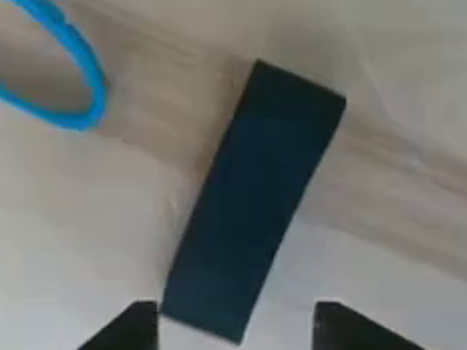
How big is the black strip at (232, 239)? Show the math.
Physical size ≈ 5.8 cm
Edges: (195, 327), (303, 78)
Size in the image = √((303 - 195)² + (327 - 78)²) = 271 px
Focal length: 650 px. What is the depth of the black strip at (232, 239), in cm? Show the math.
Depth = focal length × physical size / size in the image = 650 × 5.8 / 271 = 13.9 cm
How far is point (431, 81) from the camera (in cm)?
12.6
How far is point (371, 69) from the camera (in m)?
0.13
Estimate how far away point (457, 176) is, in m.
0.13
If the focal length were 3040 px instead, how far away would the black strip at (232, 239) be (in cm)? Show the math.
Depth = focal length × physical size / size in the image = 3040 × 5.8 / 271 = 65.1 cm
